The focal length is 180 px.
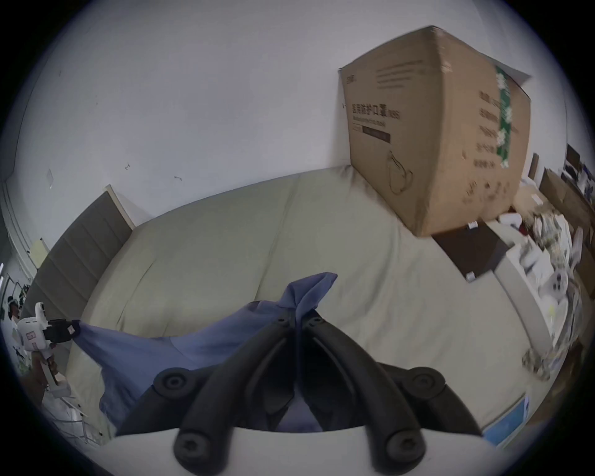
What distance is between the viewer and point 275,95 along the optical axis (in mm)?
610

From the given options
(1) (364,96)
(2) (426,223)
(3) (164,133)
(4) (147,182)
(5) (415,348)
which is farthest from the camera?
(4) (147,182)

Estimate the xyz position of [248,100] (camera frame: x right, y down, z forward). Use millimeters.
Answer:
(-217, -617, 610)

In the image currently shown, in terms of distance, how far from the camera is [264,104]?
0.633m

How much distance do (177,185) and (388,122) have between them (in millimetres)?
1035

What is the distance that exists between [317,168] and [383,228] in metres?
0.548

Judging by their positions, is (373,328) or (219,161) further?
(219,161)

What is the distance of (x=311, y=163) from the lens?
0.840 metres

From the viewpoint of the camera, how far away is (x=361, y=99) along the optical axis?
0.484 meters

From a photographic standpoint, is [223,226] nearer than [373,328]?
No

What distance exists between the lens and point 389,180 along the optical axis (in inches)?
19.10

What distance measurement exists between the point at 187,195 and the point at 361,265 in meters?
0.971

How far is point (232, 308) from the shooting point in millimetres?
336

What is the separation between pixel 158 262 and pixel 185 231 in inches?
6.97

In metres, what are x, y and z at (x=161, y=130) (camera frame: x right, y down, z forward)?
(-0.696, -0.555, 0.607)

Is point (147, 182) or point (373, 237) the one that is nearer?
point (373, 237)

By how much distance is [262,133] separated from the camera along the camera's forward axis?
72.1 cm

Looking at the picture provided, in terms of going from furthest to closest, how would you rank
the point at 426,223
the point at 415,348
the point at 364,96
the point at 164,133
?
the point at 164,133 → the point at 364,96 → the point at 426,223 → the point at 415,348

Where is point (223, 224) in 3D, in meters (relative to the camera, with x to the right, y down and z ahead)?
(-0.271, -0.052, 0.608)

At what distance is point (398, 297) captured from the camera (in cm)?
28.6

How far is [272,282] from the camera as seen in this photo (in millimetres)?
372

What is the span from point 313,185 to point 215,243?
1.439 feet

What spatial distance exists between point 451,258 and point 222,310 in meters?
0.541
